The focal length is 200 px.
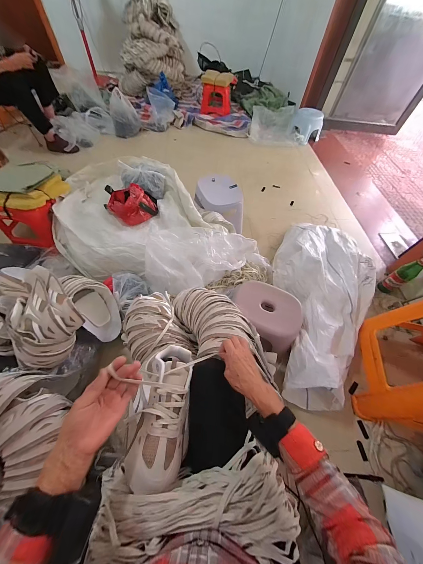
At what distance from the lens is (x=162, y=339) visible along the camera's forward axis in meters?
0.585

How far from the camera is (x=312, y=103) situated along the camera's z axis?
207.4 centimetres

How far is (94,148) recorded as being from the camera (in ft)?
5.981

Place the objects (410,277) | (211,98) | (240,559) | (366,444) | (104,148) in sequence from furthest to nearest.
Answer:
(211,98) → (104,148) → (410,277) → (366,444) → (240,559)

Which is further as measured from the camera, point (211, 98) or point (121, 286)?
point (211, 98)

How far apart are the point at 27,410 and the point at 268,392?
617 millimetres

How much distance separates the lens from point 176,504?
1.072 ft

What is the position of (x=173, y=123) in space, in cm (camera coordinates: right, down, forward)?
(-37.5, -157.9, 201.8)

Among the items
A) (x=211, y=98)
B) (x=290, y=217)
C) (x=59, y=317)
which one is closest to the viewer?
(x=59, y=317)

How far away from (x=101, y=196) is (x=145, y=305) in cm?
84.8

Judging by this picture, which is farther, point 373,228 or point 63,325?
point 373,228

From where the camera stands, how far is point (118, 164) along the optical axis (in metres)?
1.143

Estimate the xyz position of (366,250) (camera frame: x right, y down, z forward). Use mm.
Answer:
(965, -198, 1257)

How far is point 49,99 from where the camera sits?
1855 millimetres

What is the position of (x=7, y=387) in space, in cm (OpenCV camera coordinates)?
(-52.2, 26.9, 51.9)

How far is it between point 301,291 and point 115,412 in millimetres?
851

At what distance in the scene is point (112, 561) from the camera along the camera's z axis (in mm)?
301

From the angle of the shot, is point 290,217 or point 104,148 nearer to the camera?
point 290,217

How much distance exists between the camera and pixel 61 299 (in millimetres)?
624

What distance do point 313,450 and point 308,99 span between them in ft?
9.426

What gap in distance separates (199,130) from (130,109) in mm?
657

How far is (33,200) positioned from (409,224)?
2.371 meters

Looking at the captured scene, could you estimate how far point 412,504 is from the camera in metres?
0.605
